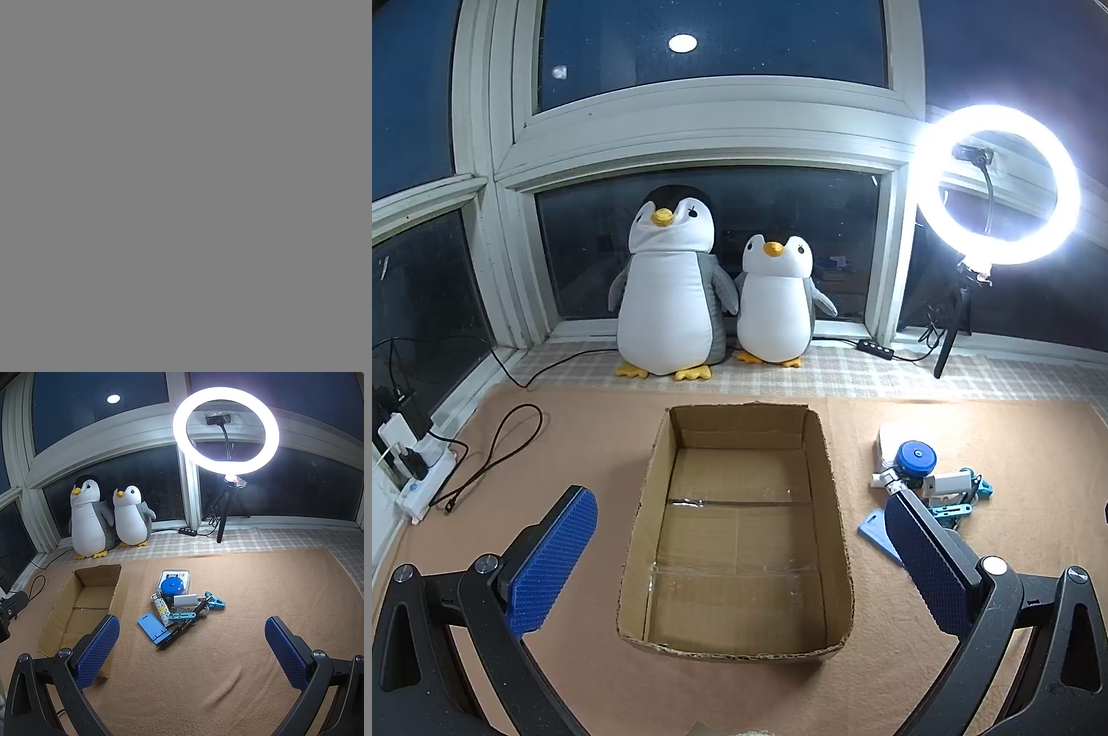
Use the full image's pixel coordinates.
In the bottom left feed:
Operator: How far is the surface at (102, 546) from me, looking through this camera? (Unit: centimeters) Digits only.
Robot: 57.5
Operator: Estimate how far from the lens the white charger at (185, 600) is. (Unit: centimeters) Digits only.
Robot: 32.7
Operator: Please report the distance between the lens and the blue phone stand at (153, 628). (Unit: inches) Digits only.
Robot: 12.6
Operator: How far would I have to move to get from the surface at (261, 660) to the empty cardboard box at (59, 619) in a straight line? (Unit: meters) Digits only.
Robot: 0.453
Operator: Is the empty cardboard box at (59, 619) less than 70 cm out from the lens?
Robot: yes
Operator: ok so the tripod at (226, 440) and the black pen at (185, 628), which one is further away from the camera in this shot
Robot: tripod
